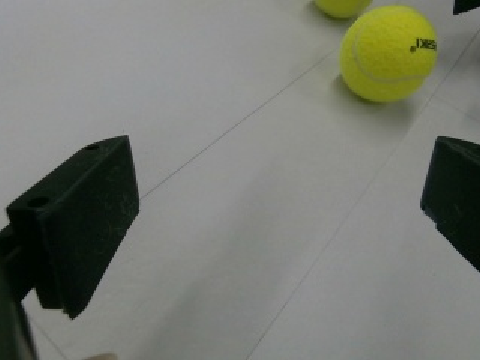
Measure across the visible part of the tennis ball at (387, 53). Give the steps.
Physical span ≈ 6.2 cm
Edges: (341, 53), (435, 53)
Span in pixels = 435 − 341 = 94 px
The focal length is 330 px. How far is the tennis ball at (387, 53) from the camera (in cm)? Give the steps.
Distance = focal length × physical span / span in pixels = 330 × 6.2 / 94 = 21.8 cm
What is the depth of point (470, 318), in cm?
16.7
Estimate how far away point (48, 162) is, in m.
0.174
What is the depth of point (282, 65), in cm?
26.3
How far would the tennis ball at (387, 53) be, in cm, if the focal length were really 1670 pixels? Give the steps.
Distance = focal length × physical span / span in pixels = 1670 × 6.2 / 94 = 110.1 cm
